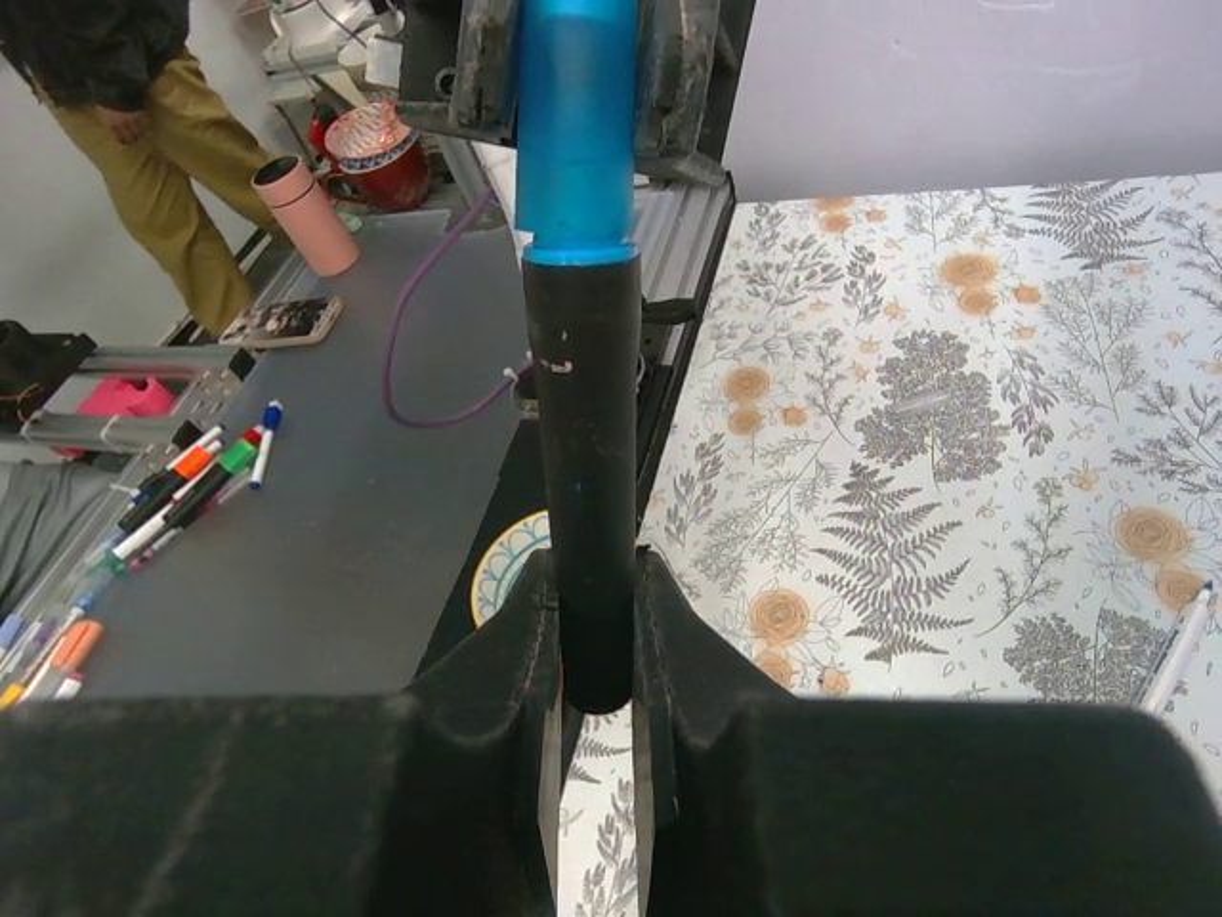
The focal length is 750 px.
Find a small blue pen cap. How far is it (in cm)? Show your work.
Pixel: (579, 42)
Edges: (518, 130), (632, 133)
Apparent size = √((632 - 518)² + (133 - 130)²) = 114 px
True size ≈ 1.4 cm
Distance = focal length · true size / apparent size = 750 · 1.4 / 114 = 9.2 cm
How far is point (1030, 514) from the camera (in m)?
0.498
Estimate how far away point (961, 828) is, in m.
0.031
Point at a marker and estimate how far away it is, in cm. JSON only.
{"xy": [273, 411], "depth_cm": 78.0}
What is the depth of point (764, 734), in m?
0.034
